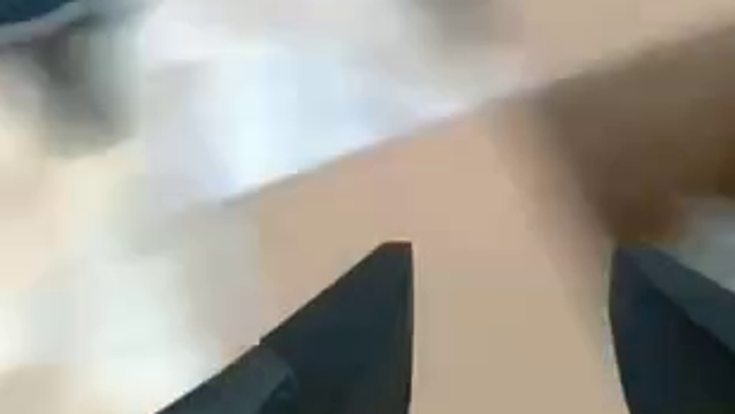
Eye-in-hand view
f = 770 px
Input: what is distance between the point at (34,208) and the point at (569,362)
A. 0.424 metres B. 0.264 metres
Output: A. 0.424 metres
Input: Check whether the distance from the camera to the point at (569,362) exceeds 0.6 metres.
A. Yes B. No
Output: B. No
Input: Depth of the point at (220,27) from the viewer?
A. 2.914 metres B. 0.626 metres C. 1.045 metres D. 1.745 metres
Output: B. 0.626 metres
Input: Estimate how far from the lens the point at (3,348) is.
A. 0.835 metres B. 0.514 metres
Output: B. 0.514 metres
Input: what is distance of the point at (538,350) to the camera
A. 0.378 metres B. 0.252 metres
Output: B. 0.252 metres
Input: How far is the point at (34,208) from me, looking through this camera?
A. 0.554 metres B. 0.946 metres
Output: A. 0.554 metres
